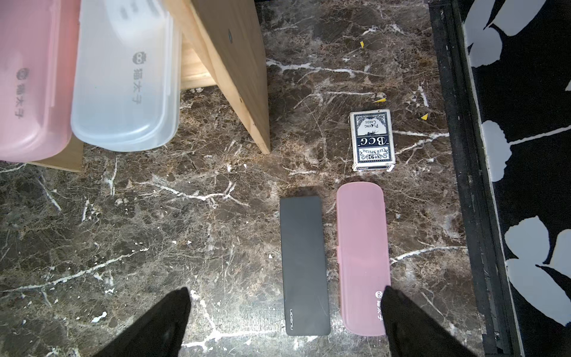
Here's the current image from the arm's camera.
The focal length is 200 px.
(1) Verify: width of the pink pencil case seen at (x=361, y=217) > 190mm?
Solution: No
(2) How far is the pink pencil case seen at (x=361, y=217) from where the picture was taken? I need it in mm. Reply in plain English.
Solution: From the lens, the pink pencil case seen at (x=361, y=217) is about 325mm away.
